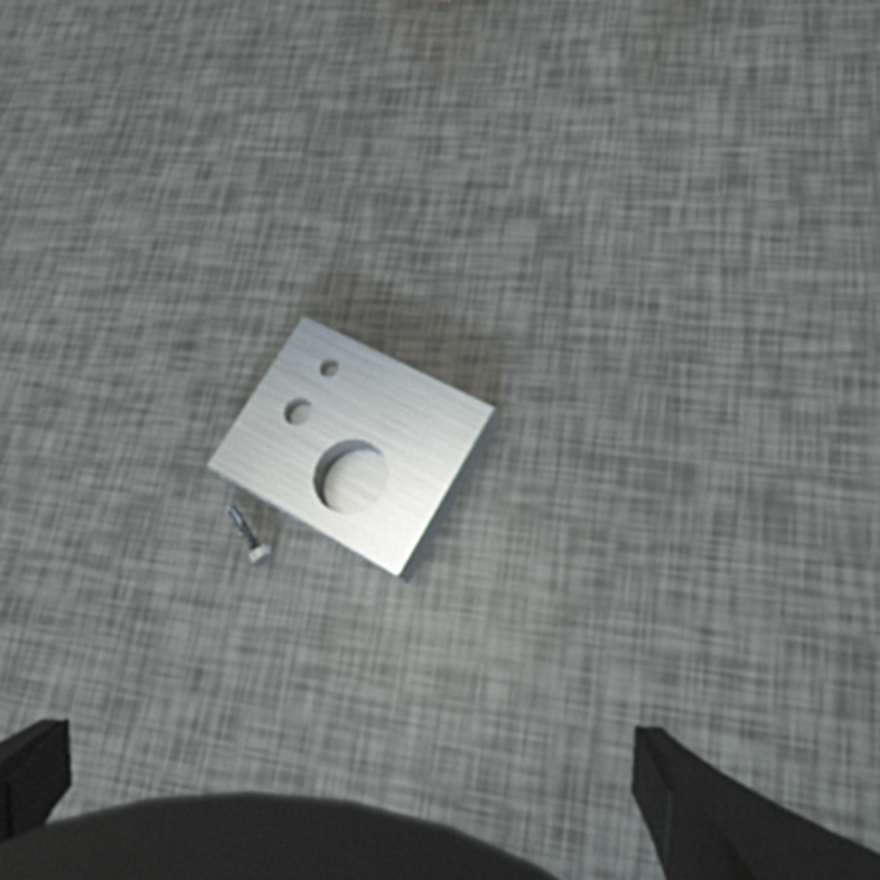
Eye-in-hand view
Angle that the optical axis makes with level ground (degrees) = 69
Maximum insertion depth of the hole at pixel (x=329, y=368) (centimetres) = 0.5
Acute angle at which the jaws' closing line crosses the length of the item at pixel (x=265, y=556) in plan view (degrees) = 53
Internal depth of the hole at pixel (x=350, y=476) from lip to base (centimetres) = 1.1
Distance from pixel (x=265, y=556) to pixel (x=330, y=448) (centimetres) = 3.6
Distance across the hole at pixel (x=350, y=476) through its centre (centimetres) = 2.2
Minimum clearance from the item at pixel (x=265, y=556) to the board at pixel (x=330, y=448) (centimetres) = 0.6
